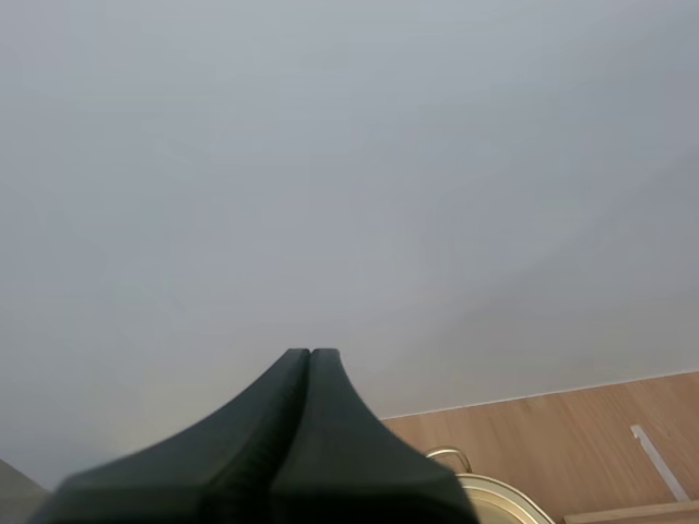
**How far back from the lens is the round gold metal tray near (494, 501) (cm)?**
39.3 centimeters

